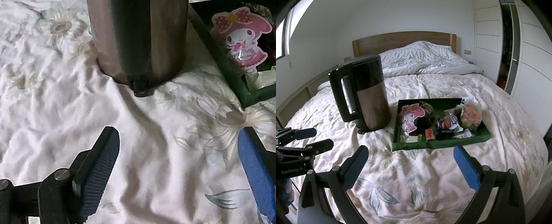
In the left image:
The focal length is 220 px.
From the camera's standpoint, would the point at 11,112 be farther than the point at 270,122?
Yes

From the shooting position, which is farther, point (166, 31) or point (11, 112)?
point (11, 112)

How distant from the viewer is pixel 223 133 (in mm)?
255

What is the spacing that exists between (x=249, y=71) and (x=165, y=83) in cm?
12.3

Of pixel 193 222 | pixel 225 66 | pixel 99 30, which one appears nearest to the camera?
pixel 193 222

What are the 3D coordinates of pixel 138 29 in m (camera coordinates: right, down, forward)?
(-0.001, -0.067, 0.171)

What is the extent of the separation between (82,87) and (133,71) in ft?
0.445

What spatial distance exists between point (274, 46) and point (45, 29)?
1.490ft

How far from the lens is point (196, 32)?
36.4 centimetres

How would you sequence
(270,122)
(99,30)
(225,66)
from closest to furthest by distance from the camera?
(270,122) < (99,30) < (225,66)

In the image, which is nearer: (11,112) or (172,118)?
(172,118)

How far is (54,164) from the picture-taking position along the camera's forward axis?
0.868 ft

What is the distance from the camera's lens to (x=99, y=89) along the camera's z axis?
0.317 m

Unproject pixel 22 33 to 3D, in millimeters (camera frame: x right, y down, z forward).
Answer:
(-269, -162, 433)

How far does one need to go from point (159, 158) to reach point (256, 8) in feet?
0.929

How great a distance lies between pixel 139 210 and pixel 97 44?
0.734 ft

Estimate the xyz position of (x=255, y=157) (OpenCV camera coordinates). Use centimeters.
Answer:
(4.9, 2.1, 8.4)

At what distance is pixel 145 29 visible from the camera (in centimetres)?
17.6

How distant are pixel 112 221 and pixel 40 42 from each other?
0.352 m

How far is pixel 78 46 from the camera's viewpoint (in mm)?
377

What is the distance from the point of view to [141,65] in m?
0.206

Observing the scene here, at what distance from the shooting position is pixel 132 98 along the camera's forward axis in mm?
304

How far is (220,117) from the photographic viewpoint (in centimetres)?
26.7
